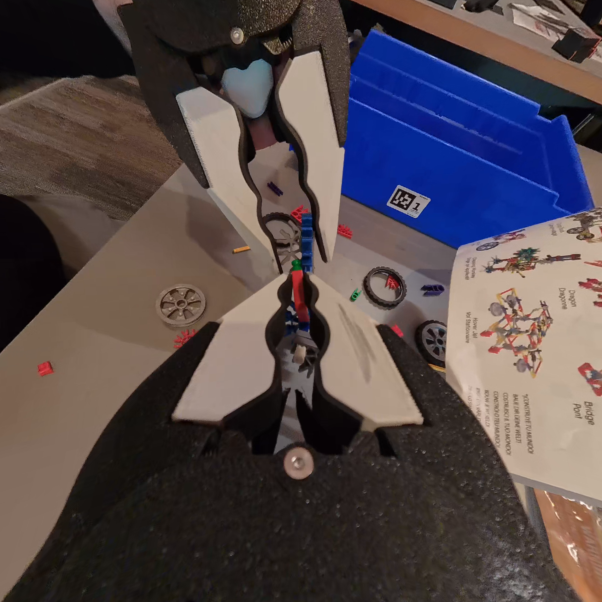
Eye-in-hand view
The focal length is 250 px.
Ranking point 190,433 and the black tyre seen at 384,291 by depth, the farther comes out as the black tyre seen at 384,291.
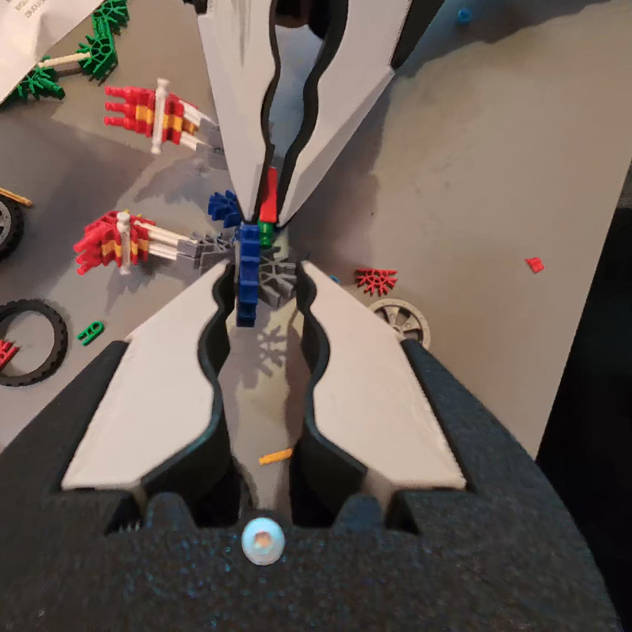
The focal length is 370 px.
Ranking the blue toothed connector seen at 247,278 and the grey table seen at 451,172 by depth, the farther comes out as the grey table.
